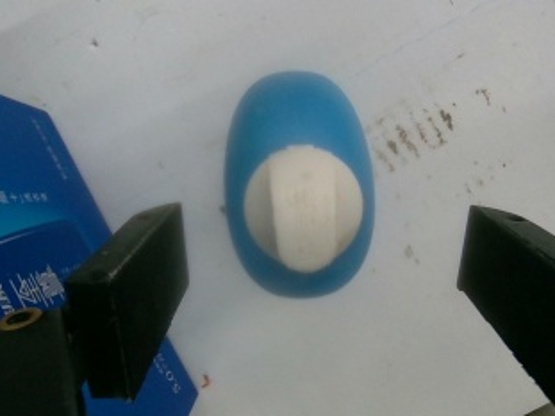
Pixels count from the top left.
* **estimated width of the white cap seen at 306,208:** 3.2 centimetres
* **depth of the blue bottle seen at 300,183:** 9.9 centimetres
